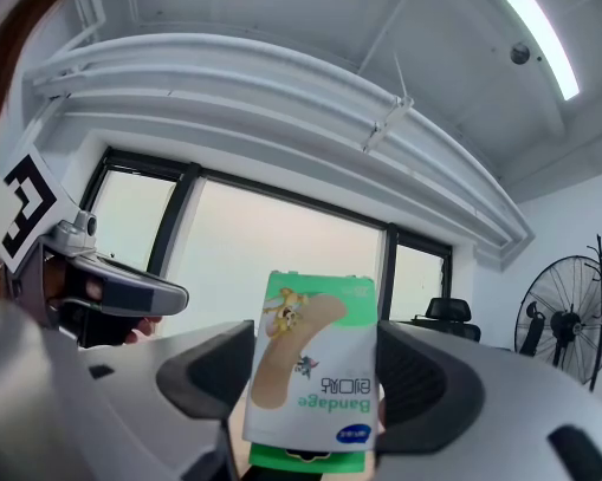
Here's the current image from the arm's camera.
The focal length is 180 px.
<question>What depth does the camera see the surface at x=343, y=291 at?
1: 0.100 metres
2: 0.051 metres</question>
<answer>1</answer>
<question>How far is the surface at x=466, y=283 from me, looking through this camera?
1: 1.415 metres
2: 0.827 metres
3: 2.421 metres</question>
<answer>1</answer>
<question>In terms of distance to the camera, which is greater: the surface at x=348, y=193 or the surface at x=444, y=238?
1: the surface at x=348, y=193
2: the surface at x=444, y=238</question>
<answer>2</answer>
